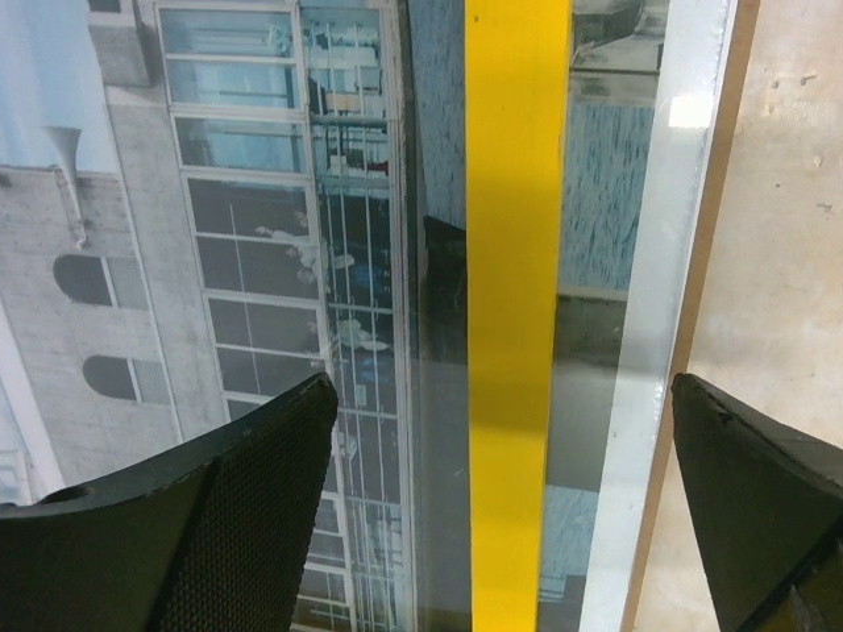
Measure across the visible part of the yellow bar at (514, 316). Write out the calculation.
Real size ≈ 2.0 cm
Endpoints: (468, 316), (553, 316)
Apparent size = 553 − 468 = 85 px
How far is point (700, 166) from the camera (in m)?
0.138
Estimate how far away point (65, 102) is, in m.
0.152
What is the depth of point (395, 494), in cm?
19.1
